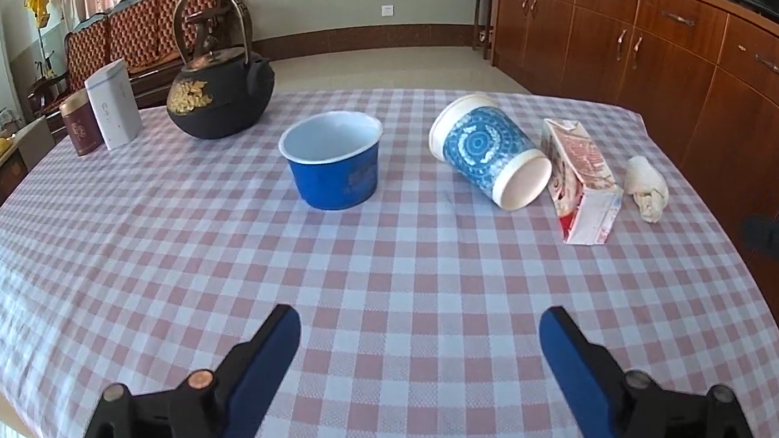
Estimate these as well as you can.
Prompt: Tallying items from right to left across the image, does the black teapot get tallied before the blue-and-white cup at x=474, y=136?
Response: No

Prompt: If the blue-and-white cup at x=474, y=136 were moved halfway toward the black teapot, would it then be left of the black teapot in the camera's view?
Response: No

